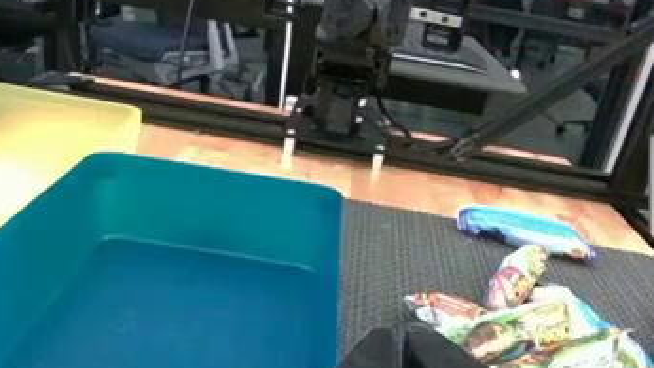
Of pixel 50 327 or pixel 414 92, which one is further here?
pixel 414 92

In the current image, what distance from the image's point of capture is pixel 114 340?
357 mm

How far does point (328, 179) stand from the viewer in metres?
0.683

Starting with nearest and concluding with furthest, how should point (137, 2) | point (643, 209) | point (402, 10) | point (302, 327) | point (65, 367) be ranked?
point (65, 367)
point (302, 327)
point (402, 10)
point (643, 209)
point (137, 2)

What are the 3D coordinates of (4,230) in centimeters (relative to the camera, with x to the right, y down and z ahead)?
(-17.0, 2.5, 32.0)

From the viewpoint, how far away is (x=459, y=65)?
110.3 centimetres

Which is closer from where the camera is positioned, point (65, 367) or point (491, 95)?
point (65, 367)

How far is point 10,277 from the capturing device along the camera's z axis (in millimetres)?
327

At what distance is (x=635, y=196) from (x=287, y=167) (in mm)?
431

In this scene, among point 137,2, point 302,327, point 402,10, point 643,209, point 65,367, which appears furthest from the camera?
point 137,2

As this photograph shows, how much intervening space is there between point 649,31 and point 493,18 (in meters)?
3.414

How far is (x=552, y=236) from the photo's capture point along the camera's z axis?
585 mm

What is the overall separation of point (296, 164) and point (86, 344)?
397 mm

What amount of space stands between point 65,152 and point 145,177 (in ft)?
0.549

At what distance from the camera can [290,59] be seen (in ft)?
3.344

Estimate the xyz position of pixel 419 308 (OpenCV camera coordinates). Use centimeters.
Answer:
(6.3, 8.5, 41.0)

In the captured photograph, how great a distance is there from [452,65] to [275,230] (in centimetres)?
71.5

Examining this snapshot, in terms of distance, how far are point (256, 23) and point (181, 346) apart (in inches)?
31.39

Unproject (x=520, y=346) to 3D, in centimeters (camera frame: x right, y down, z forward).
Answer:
(12.0, 10.1, 37.4)

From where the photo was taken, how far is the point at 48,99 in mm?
574

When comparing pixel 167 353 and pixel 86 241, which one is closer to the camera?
pixel 167 353

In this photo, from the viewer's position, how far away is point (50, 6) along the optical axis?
2015 millimetres

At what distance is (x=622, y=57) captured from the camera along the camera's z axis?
0.714 metres
